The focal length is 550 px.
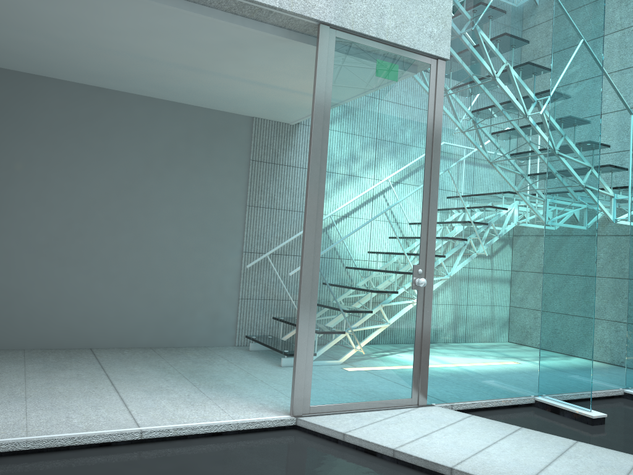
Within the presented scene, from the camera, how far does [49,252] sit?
13.3ft

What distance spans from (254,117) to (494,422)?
10.3 feet

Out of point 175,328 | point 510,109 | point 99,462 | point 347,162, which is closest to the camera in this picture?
point 99,462

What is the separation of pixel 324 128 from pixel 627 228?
105 inches

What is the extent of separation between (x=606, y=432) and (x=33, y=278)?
3.89 meters

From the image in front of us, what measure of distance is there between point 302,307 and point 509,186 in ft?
5.42

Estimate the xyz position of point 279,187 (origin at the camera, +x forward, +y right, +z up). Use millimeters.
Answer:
(4930, -331, 282)

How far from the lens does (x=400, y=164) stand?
3.14 meters

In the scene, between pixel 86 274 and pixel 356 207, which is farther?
pixel 86 274

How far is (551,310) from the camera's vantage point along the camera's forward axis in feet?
11.8

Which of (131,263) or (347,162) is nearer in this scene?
(347,162)

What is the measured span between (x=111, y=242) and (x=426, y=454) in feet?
9.60

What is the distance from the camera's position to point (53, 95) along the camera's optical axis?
161 inches

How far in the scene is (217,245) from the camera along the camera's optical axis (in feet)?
15.3

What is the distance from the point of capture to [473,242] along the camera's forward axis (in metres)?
3.38

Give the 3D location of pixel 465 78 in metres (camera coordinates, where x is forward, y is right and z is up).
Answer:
(3.38, 0.92, 0.87)

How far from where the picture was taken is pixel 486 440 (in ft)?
8.55

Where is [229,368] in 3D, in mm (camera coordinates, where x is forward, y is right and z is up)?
(3779, -603, -1037)

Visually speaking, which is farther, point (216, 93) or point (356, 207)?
point (216, 93)

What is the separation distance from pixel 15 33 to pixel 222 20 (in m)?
1.36

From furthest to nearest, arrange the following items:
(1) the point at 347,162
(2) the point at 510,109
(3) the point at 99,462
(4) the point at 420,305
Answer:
(2) the point at 510,109 > (4) the point at 420,305 > (1) the point at 347,162 > (3) the point at 99,462

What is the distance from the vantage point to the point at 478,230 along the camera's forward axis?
134 inches

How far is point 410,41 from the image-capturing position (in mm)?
3154
